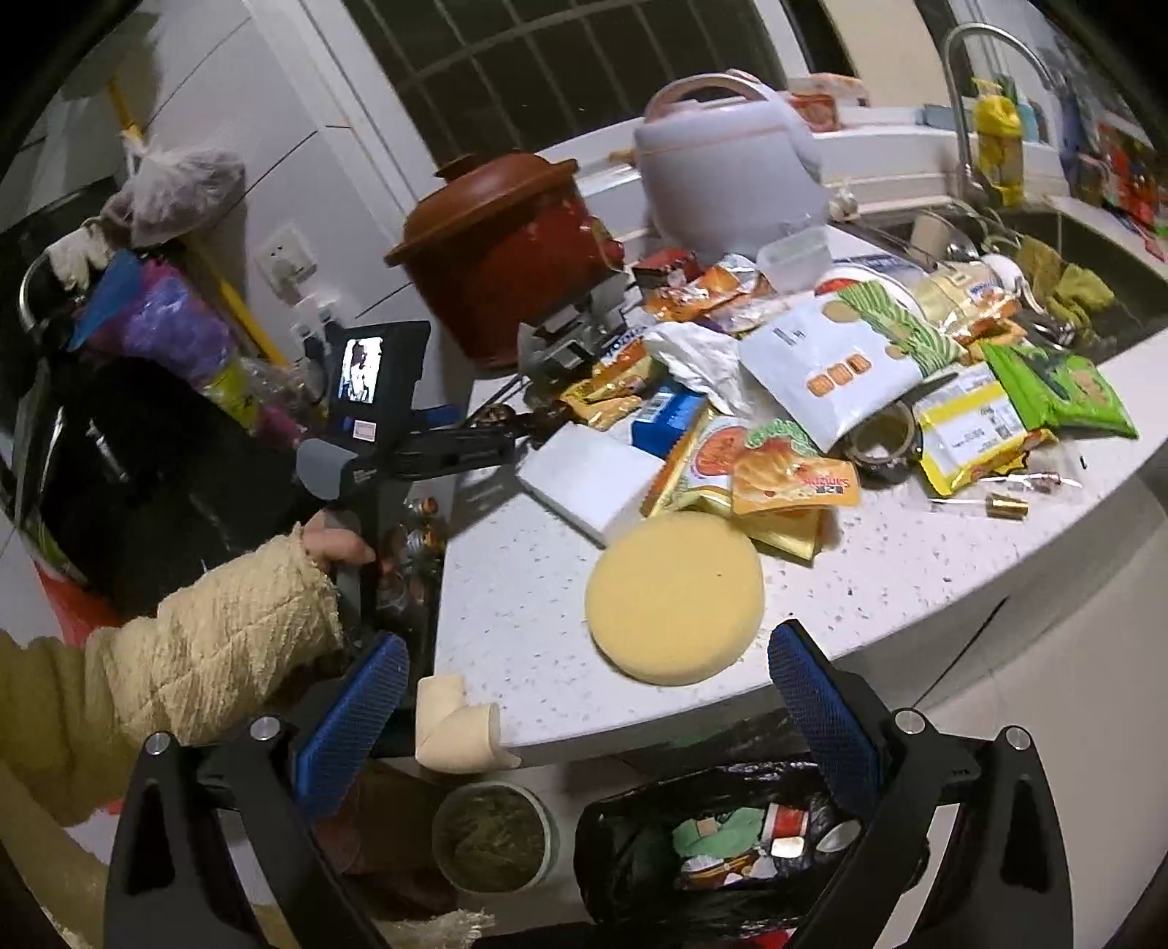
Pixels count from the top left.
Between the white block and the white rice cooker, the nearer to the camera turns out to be the white block.
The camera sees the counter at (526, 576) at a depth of twenty-seven centimetres.
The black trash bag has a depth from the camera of fifty centimetres.
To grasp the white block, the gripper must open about six centimetres.
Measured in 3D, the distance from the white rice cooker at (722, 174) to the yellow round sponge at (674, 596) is thirty-nine centimetres.
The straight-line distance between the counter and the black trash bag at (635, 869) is fifty-five centimetres.
